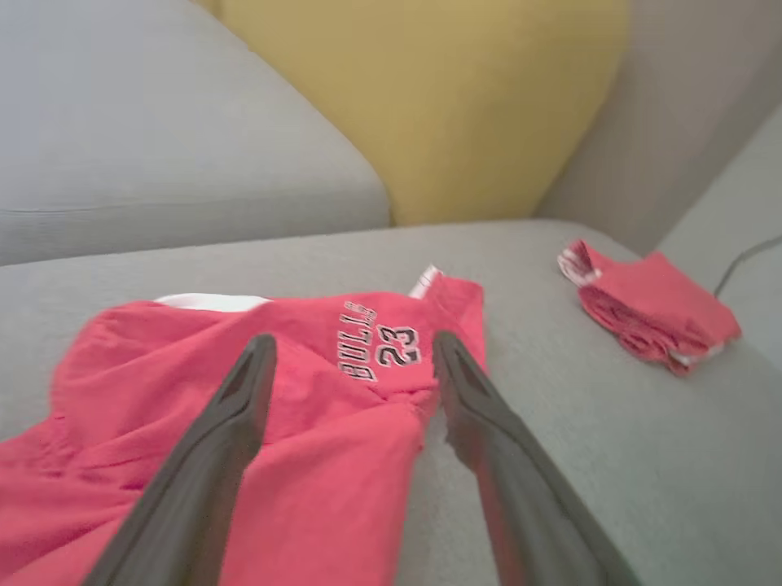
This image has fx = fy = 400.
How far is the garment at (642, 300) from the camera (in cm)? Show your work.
True span ≈ 17.6 cm
Endpoints: (572, 243), (711, 356)
Span in pixels = √((711 - 572)² + (356 - 243)²) = 179 px
Depth = focal length · true span / span in pixels = 400 · 17.6 / 179 = 39.3 cm
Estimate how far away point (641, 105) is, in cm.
62.9
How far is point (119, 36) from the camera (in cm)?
71.7
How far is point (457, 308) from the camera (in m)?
0.31
